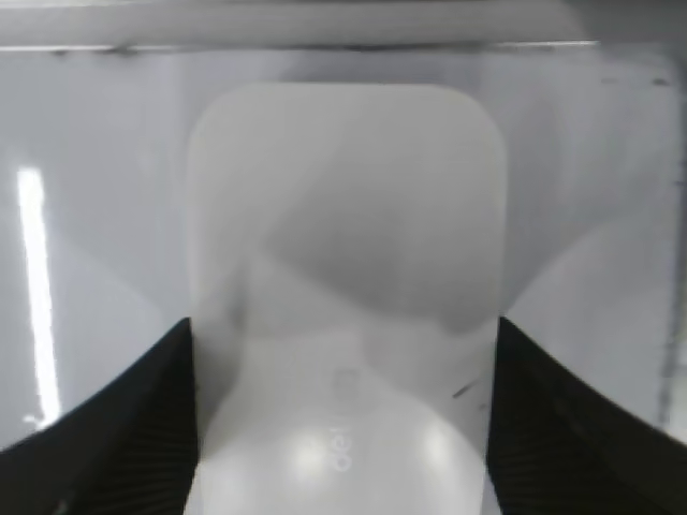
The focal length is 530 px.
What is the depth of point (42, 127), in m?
0.118
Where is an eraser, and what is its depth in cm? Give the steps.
Position in the image: (346, 291)
Opposite edges: (194, 299), (498, 299)
Size in the image = 498 - 194 = 304 px
Actual size ≈ 5.8 cm
Distance = focal length · actual size / size in the image = 530 · 5.8 / 304 = 10.1 cm
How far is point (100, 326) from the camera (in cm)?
13.1
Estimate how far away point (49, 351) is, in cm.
13.4
